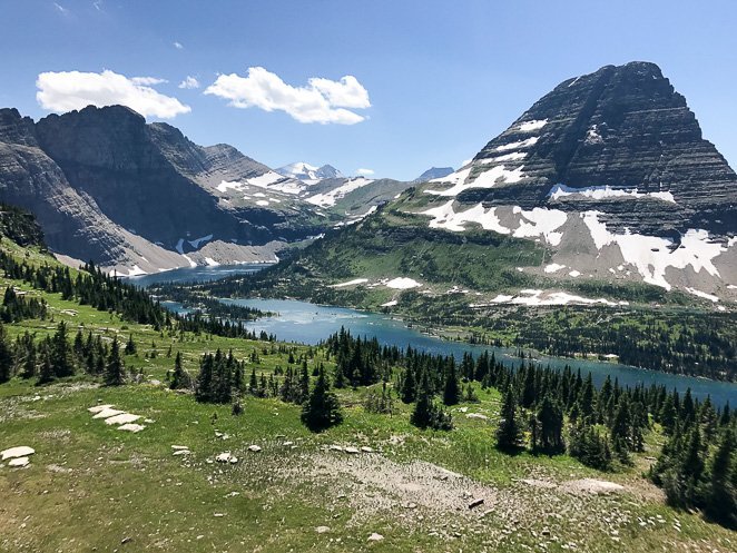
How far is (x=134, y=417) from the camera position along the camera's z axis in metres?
47.9

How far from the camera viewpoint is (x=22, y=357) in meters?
66.4

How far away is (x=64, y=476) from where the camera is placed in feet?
118

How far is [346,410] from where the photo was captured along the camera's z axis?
62.6 meters

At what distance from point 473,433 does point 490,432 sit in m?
2.94

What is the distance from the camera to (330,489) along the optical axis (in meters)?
37.8

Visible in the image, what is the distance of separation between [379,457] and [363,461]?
209 centimetres

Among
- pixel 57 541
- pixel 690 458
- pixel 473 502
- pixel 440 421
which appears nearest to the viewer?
pixel 57 541

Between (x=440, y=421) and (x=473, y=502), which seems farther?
(x=440, y=421)

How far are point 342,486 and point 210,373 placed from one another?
26152 millimetres

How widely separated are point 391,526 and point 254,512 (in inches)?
377

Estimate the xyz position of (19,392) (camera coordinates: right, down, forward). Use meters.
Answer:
(-41.06, 13.62, 56.16)

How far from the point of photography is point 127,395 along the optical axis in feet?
183

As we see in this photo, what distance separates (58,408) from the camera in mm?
49969

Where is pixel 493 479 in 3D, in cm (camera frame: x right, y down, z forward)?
(1150, 1860, 4381)

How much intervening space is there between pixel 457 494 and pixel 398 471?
5.90 metres

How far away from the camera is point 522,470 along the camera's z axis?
4709cm

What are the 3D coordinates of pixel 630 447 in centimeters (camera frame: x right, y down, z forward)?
(3526, 2306, 6419)

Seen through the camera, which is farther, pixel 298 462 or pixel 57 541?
pixel 298 462

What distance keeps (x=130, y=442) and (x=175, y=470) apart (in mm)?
7311

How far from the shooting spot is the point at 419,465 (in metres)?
44.8

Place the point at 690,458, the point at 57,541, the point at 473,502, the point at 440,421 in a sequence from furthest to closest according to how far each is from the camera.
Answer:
the point at 440,421 → the point at 690,458 → the point at 473,502 → the point at 57,541

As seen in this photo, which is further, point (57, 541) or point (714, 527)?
point (714, 527)
